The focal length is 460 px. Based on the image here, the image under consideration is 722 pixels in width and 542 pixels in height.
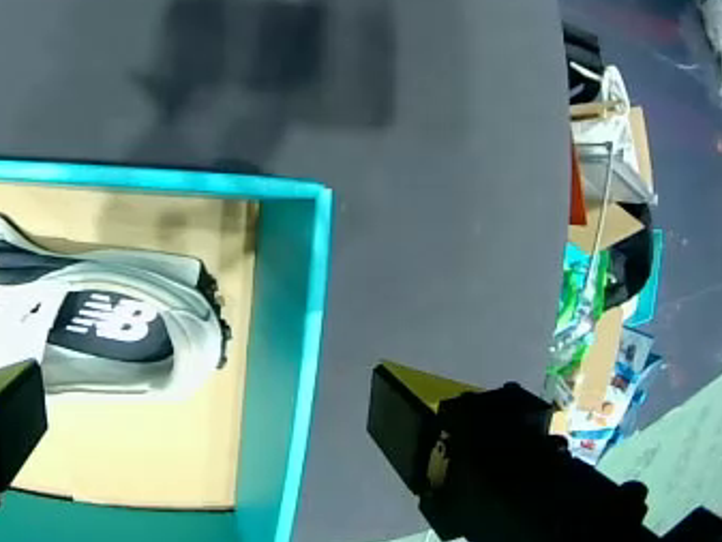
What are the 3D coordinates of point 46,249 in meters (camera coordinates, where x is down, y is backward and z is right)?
(-0.010, -0.272, -0.226)

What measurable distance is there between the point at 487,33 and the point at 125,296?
0.399 metres

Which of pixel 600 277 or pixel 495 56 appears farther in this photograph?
pixel 600 277

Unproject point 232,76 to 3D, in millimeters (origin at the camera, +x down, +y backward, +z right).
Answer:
(-147, -309, -92)

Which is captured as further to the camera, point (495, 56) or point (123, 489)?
point (495, 56)

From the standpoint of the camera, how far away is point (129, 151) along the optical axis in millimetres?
289

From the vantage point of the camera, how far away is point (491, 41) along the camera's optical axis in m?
0.398

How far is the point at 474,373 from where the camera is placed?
45.1cm

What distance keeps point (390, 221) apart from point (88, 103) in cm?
25.9

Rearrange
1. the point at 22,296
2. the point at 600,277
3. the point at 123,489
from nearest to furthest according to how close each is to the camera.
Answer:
1. the point at 22,296
2. the point at 123,489
3. the point at 600,277

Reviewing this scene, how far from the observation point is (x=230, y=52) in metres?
0.305

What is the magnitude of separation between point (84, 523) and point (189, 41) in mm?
408

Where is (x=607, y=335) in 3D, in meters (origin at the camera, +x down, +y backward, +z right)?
(0.229, -1.315, 0.819)

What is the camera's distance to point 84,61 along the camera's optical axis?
10.31 inches

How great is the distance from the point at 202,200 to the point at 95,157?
87mm

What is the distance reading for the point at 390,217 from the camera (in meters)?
0.379

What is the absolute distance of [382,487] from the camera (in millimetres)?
434

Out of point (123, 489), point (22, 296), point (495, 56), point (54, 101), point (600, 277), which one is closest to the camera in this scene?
point (22, 296)

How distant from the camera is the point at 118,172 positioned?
6.69 inches

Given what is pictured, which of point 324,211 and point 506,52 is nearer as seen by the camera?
point 324,211

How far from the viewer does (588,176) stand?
0.936m

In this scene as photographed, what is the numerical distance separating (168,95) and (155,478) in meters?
0.319

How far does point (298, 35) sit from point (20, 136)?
23.4 cm
